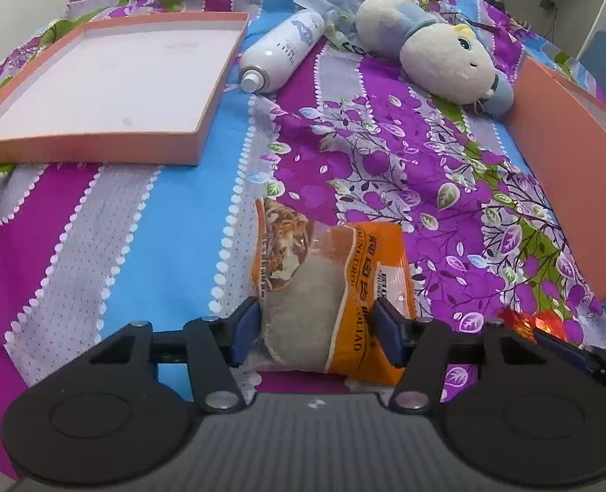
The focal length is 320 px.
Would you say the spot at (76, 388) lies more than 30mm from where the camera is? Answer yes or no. yes
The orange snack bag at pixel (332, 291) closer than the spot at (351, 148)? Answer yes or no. yes
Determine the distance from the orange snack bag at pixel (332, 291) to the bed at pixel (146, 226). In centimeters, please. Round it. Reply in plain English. The Euclidean distance from the orange snack bag at pixel (332, 291) to the bed at pixel (146, 226) measures 13cm.
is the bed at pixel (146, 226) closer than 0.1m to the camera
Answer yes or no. no
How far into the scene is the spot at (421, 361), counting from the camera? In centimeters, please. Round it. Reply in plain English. Relative to the camera, the spot at (421, 361) sits at a depth of 8cm.
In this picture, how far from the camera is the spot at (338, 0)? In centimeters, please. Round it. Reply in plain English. In this image, the depth of the spot at (338, 0) is roughly 42cm.
